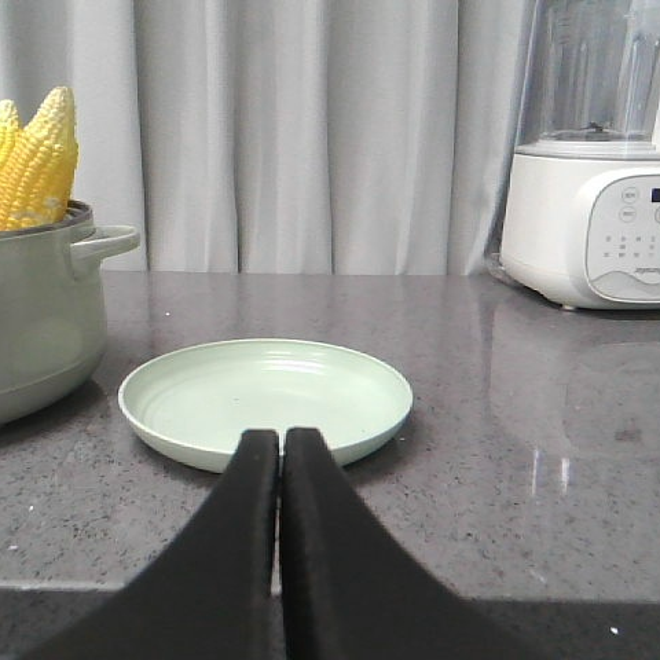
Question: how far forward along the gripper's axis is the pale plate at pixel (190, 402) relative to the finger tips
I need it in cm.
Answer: 32.9 cm

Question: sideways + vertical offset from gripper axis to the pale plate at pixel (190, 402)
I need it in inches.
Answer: 2.5 in left / 6.5 in down

